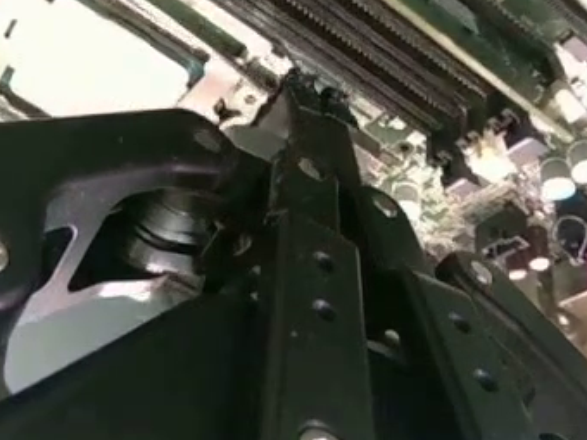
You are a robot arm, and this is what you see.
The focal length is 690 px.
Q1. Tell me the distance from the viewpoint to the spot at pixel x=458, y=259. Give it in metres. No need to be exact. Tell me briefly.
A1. Around 0.12 m.

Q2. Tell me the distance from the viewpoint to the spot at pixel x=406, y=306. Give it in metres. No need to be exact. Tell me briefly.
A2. Around 0.10 m.

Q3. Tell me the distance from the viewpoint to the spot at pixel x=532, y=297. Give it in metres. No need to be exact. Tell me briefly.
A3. Around 0.22 m.

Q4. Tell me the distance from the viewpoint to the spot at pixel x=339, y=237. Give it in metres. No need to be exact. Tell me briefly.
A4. Around 0.10 m.

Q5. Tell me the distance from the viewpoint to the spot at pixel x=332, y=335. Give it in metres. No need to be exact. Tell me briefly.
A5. Around 0.08 m.

